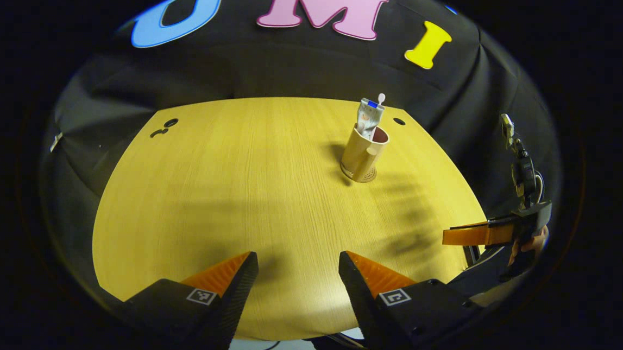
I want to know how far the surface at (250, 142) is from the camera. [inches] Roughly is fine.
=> 16
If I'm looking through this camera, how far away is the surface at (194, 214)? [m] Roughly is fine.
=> 0.26
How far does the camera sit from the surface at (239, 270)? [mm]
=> 99
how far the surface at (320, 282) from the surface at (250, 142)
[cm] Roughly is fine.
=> 37
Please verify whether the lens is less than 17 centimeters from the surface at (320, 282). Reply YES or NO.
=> NO.
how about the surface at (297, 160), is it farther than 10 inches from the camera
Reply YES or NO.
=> YES.
